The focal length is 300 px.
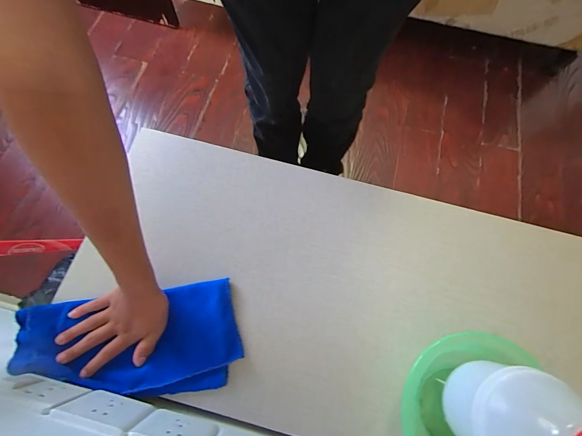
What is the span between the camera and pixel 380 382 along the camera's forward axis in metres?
0.432

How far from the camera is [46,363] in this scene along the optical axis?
40.1cm

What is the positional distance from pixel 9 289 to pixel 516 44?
6.779 feet

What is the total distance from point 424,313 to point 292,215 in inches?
10.11

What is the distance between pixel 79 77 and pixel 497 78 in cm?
149.1

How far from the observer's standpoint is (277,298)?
0.466m

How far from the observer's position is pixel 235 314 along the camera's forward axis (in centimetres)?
44.5

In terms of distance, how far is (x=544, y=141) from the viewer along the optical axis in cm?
119.5

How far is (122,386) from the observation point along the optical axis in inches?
15.80

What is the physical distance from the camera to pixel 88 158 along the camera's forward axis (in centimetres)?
26.2

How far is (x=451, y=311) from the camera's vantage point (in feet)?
1.518

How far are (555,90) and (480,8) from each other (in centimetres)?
51.7

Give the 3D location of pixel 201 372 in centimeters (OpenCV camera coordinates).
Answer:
(-12.3, 21.3, 41.0)

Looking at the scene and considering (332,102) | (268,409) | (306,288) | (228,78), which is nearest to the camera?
(268,409)

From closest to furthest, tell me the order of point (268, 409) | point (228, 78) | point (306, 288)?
point (268, 409), point (306, 288), point (228, 78)

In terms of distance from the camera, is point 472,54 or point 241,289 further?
point 472,54

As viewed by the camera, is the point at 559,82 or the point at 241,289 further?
the point at 559,82

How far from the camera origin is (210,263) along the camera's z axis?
47.4cm

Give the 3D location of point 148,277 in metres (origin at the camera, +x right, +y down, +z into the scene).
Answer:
(-0.178, 0.074, 0.375)

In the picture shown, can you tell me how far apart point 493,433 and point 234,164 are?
0.496 m

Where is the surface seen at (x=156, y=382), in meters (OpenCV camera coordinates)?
(-0.182, 0.223, 0.404)

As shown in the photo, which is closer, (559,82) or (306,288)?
(306,288)

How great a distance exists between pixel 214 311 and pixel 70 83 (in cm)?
31.7
